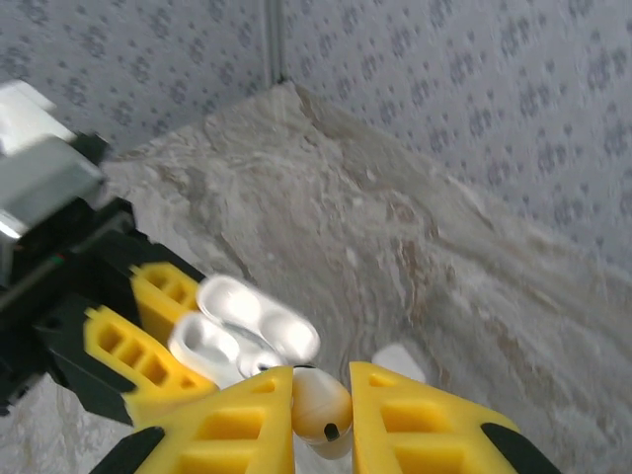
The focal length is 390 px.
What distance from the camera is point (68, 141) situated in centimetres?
14.2

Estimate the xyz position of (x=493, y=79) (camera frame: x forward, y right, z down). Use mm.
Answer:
(549, 253, -227)

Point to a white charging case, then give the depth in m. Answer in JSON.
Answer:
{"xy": [212, 341], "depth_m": 0.171}

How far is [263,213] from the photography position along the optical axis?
1.958ft

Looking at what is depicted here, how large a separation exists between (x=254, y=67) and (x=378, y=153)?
0.38 m

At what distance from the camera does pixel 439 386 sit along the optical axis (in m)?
0.43

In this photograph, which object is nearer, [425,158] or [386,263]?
[386,263]

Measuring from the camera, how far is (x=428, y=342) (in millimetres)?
466

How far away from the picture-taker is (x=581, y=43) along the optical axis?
45.3 centimetres

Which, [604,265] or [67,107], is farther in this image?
[67,107]

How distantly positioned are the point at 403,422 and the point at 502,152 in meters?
0.61

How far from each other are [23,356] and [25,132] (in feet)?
0.31

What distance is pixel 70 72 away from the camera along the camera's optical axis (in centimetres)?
61.8

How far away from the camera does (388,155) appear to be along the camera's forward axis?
0.70 metres

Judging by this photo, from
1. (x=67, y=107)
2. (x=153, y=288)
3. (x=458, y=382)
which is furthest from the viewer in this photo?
(x=67, y=107)

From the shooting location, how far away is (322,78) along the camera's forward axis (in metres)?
0.81

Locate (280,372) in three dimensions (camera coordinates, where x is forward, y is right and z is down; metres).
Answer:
(0.085, -0.008, 0.030)
